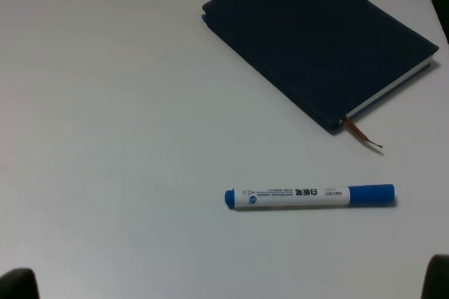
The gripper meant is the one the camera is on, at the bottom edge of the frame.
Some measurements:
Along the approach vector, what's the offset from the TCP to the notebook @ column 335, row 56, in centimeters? The gripper's remaining advance to be level with the notebook @ column 335, row 56 is 38.2cm.
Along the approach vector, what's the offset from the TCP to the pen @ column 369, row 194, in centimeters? The gripper's remaining advance to be level with the pen @ column 369, row 194 is 24.9cm.
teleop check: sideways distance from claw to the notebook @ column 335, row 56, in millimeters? Compared with the fingertips, the notebook @ column 335, row 56 sits off to the side by 124mm to the right.
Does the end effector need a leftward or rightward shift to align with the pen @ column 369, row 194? The pen @ column 369, row 194 is positioned to the gripper's right.
